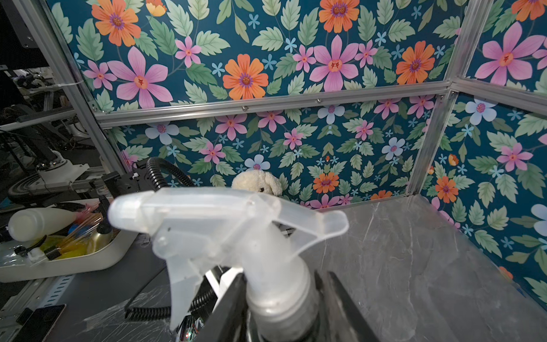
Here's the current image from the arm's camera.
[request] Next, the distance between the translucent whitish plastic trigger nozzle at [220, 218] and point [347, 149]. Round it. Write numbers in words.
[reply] Sixty-eight centimetres
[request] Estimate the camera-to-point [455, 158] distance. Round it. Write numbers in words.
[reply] Sixty-three centimetres
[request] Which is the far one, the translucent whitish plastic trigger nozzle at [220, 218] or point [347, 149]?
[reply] Point [347, 149]
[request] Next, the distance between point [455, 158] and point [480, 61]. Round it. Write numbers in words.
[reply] Twenty-seven centimetres
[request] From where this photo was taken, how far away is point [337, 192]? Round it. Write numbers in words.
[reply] Seventy-eight centimetres
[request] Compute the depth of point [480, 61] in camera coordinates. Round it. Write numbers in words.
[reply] Fifty-three centimetres
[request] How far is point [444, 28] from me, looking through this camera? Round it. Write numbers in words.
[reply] Fifty-four centimetres
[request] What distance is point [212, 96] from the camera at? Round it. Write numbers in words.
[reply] Fifty-four centimetres
